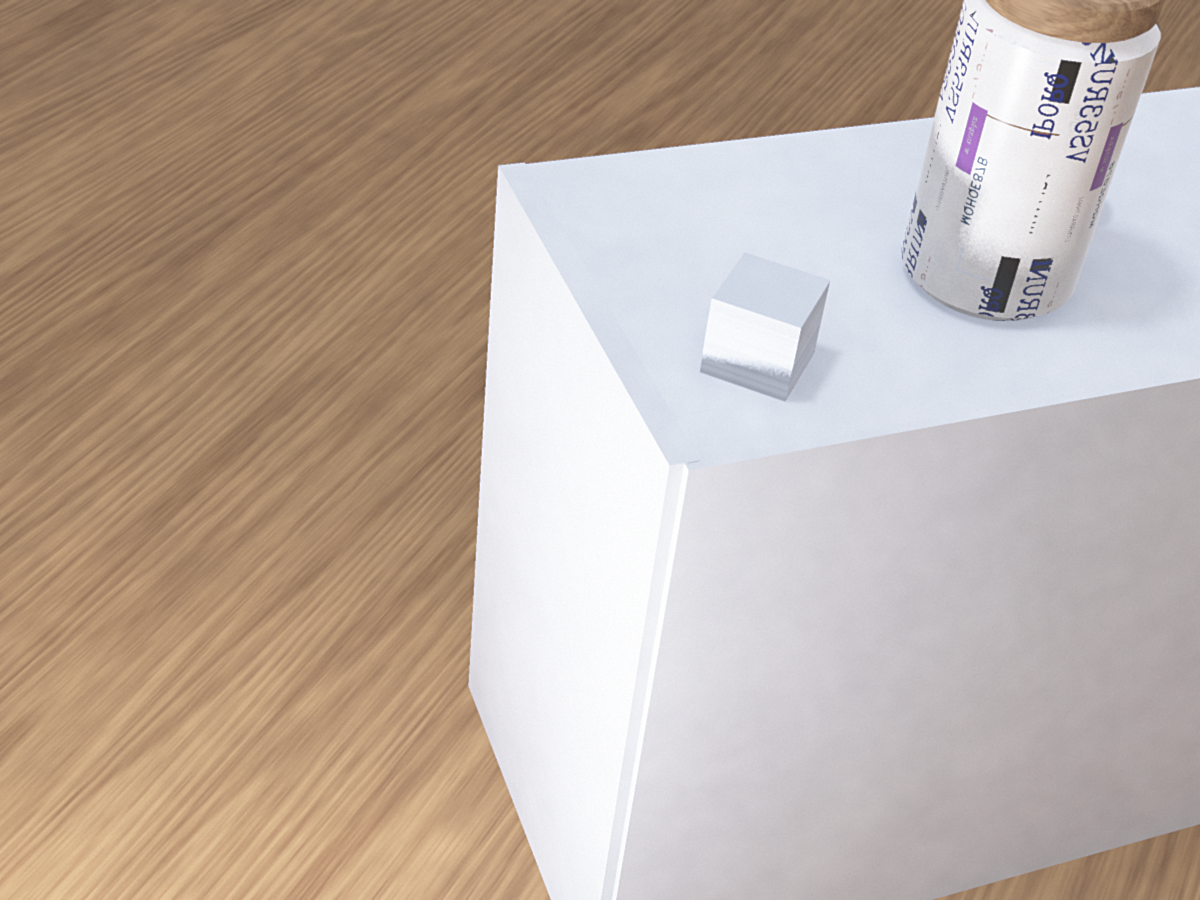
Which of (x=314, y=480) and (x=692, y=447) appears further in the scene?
(x=314, y=480)

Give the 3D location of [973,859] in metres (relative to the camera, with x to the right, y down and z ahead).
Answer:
(0.191, 0.209, 0.849)

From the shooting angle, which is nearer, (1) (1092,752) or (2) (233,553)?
(1) (1092,752)

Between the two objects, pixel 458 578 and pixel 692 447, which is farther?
pixel 458 578

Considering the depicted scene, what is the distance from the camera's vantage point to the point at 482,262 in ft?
4.113

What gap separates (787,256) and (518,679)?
0.270 m

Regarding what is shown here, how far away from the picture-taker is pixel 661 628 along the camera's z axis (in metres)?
0.633

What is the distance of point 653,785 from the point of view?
702mm

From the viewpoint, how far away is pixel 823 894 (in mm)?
817

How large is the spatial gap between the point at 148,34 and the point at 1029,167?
1.056 m

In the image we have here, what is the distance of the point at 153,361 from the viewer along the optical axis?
1.132 m

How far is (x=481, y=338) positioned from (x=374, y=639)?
29.5cm

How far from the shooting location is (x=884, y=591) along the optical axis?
0.668 m

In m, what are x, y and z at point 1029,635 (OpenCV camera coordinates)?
(0.188, 0.081, 0.727)

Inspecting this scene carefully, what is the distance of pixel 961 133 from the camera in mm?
621

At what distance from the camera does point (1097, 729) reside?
80.4 cm

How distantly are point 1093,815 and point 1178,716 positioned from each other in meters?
0.076
